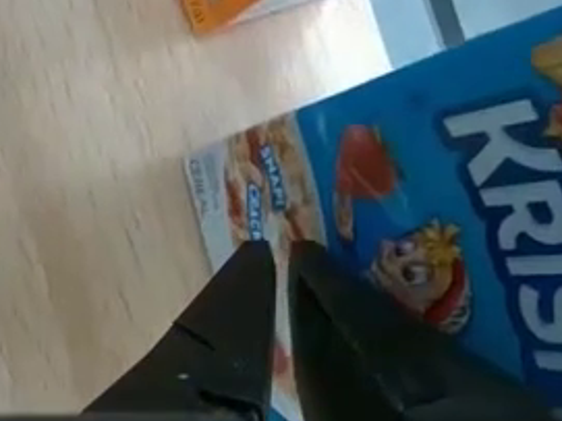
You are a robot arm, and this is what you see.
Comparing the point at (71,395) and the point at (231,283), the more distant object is the point at (71,395).
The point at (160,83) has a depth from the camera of 144 mm.
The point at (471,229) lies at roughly 85 mm from the camera.
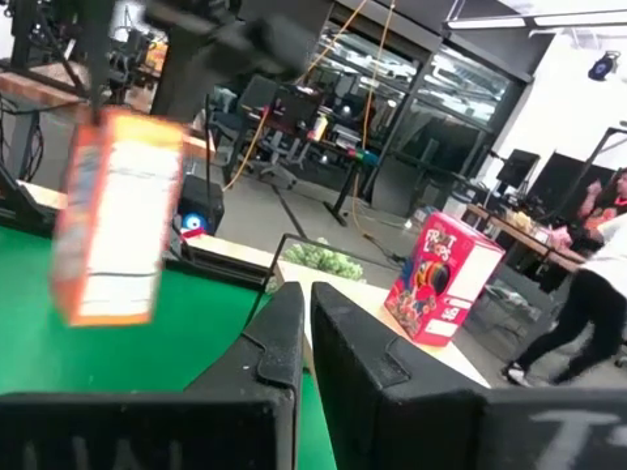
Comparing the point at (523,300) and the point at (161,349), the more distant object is the point at (523,300).
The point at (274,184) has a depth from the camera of 4892 mm.
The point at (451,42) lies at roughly 4700 mm from the camera.
